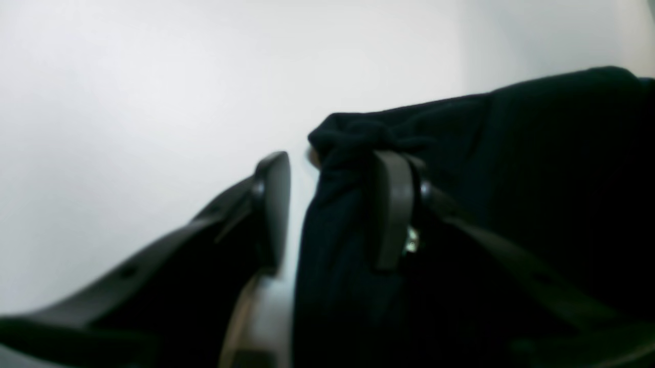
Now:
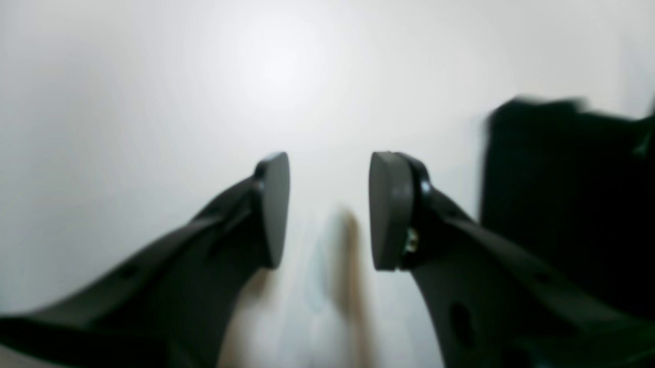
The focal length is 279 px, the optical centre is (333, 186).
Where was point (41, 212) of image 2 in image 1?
out of view
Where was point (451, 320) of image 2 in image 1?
on the gripper
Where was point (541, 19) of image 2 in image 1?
out of view
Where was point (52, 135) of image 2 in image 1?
out of view
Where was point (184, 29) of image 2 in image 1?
out of view
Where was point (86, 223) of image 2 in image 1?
out of view
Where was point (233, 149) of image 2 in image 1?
out of view
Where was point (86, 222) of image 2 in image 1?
out of view
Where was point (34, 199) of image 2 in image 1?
out of view
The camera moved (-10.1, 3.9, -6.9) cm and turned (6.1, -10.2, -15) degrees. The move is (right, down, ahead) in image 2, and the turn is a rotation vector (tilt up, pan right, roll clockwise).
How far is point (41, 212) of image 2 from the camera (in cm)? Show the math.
Same point in image 1: out of view, so can't triangulate
Depth by eye ≈ 12.3 cm
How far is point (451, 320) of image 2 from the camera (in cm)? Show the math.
Same point in image 1: it moves with the camera, so can't triangulate
Depth by eye ≈ 7.8 cm
